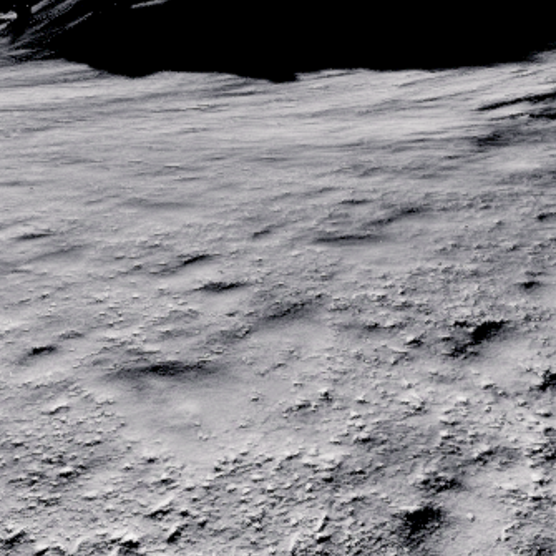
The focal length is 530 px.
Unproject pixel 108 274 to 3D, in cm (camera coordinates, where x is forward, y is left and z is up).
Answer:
(753, 241, 7)

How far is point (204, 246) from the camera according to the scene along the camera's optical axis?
8.38m

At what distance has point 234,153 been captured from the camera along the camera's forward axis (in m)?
14.5

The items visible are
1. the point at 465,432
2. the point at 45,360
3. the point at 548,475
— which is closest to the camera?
the point at 548,475

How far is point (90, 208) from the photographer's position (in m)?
10.5

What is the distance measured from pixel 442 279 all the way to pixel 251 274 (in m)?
2.56

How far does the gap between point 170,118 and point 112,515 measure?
19254 millimetres

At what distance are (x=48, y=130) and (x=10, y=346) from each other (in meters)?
16.1

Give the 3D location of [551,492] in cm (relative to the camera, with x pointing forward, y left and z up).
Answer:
(389, -194, -151)

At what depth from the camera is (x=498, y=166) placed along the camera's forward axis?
1203cm

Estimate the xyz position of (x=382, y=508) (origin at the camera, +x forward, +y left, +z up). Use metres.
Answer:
(3.76, -0.72, -1.58)

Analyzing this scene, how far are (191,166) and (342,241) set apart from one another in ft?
20.5

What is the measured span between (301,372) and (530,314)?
2.86m

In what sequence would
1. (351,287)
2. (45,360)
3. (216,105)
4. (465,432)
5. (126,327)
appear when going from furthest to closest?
(216,105), (351,287), (126,327), (45,360), (465,432)

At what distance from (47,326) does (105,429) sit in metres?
2.15

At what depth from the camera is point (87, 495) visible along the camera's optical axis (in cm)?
391

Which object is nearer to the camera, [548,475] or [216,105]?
[548,475]

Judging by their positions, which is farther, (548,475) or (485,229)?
(485,229)

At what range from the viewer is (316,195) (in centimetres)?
1071

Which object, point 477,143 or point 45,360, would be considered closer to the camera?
point 45,360

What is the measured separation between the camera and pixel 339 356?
5559 mm

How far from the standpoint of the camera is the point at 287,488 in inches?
155

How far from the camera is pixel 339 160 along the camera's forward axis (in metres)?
13.3
